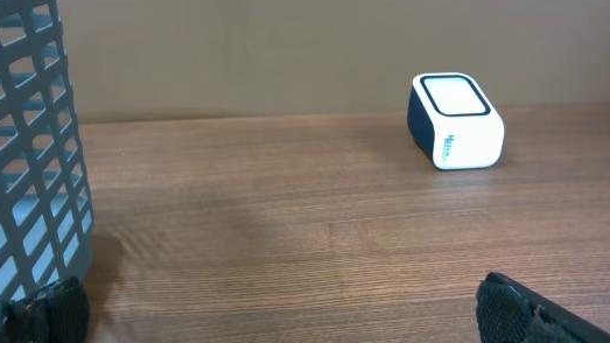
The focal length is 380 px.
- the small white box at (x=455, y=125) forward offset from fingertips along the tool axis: 35.3 cm.
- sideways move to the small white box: Right 20.1 cm.
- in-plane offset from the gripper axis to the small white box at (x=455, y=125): Right 20.1 cm / down 8.7 cm.
